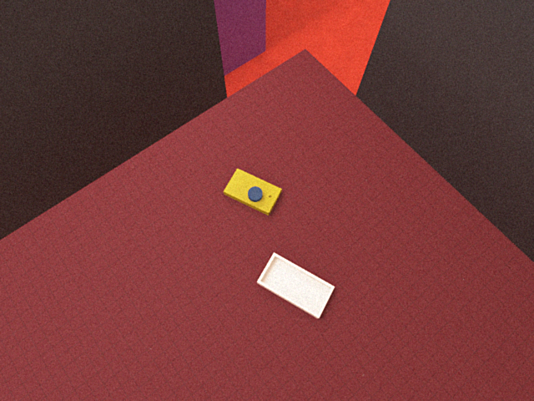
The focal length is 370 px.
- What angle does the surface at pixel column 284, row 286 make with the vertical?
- about 90°
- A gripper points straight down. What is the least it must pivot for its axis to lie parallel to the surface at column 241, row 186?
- about 90°
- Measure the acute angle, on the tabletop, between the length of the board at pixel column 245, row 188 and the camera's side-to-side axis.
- about 27°
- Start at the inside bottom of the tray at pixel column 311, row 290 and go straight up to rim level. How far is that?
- about 1.0 centimetres
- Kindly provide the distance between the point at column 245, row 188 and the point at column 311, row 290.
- about 18.2 centimetres
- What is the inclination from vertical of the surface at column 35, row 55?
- about 0°
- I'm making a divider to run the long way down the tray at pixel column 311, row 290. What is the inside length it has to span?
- about 9.1 centimetres
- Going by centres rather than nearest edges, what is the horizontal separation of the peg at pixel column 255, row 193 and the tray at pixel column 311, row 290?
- about 14.7 centimetres
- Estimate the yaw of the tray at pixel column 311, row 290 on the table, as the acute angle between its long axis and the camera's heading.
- about 62°
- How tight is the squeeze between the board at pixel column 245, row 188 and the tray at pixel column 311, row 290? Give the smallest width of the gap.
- about 6.2 centimetres
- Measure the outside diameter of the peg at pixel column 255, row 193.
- about 2.3 centimetres
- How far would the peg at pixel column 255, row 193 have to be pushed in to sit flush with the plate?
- about 0.9 centimetres
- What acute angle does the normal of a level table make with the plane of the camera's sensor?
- about 68°
